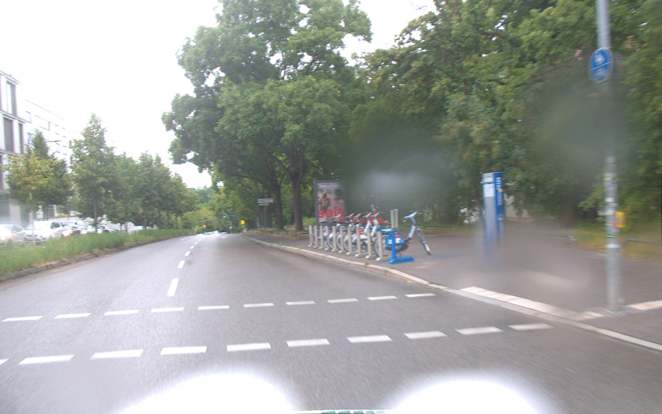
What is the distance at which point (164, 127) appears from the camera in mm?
29816

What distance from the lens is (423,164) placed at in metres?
25.1

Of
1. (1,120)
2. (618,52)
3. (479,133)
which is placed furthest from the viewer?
(1,120)

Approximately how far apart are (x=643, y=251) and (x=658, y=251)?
0.27 meters

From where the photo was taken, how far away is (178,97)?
30.4 metres

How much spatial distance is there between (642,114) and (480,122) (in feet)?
18.8

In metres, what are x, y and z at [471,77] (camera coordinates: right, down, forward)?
(5.17, -4.61, 21.31)

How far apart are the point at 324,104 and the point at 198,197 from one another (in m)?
49.9

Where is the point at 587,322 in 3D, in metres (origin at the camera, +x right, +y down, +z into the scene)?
(3.07, 1.38, 6.80)

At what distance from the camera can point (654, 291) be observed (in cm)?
816

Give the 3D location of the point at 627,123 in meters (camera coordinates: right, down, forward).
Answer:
(6.39, -1.68, 12.25)

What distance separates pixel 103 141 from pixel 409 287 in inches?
973

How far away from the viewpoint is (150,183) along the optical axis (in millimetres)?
47533

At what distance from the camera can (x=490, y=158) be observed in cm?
1737

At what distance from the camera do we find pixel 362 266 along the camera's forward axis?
13.9 metres

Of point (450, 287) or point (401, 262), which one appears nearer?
point (450, 287)

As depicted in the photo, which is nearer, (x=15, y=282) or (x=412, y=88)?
(x=15, y=282)

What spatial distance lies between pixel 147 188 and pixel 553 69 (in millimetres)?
37184

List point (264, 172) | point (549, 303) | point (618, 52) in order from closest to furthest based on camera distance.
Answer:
point (618, 52)
point (549, 303)
point (264, 172)

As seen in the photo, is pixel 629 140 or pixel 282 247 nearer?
pixel 629 140

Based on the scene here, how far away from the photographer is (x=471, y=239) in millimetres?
17860

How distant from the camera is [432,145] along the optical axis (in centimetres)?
2168

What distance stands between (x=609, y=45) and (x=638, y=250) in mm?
5911
